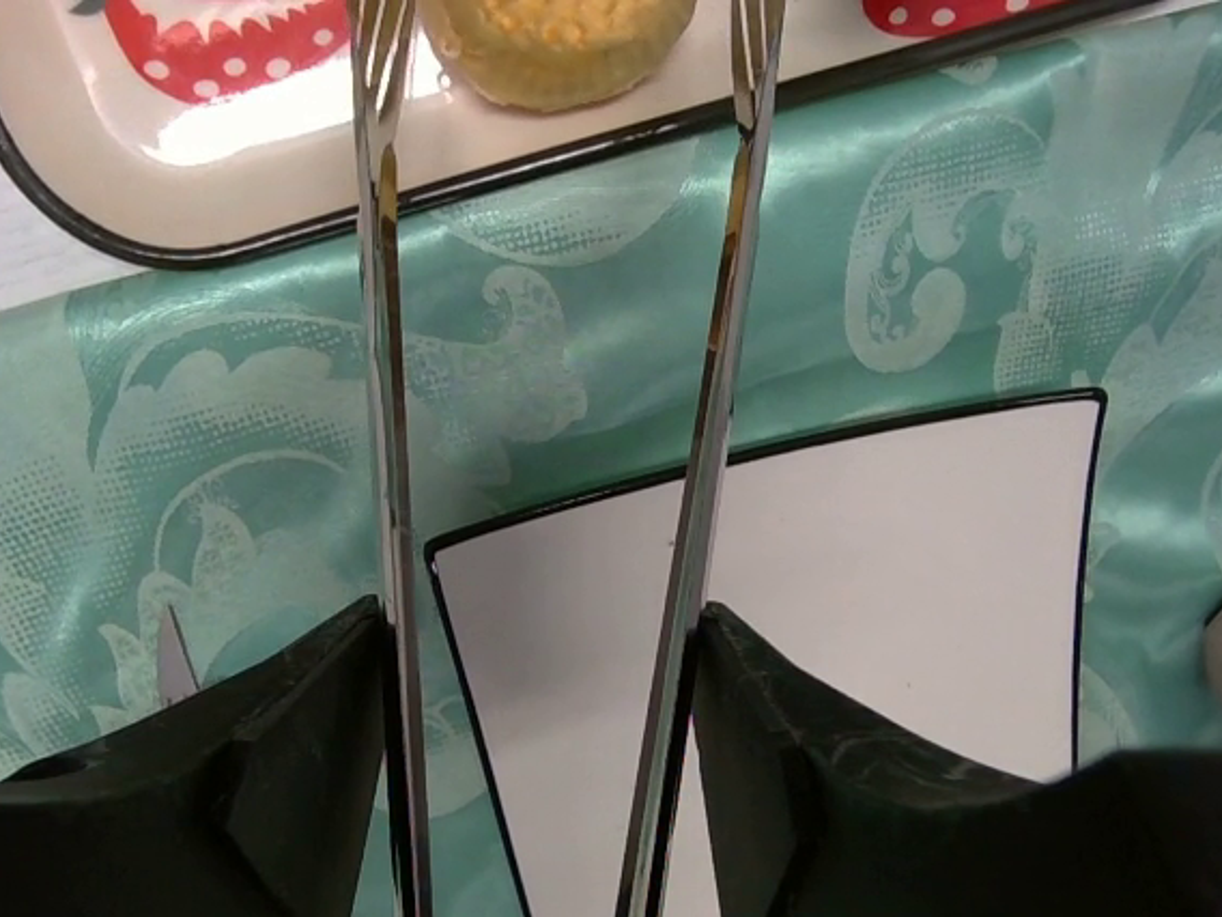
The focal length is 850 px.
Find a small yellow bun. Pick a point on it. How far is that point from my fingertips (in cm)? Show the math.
Where the fingertips would meet: pixel (540, 620), depth ≈ 14.9 cm
Small yellow bun: pixel (556, 33), depth ≈ 19.1 cm
Ahead = object depth − fingertip depth = 19.1 − 14.9 = 4.2 cm
Right of the fingertips ≈ 0.2 cm
Down from the fingertips ≈ -12.9 cm
Distance = √(ahead² + right² + down²) = √(4.2² + 0.2² + (-12.9)²) = 13.6 cm
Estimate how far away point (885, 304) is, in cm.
25.7
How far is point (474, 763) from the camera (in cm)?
29.2
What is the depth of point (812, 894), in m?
0.07
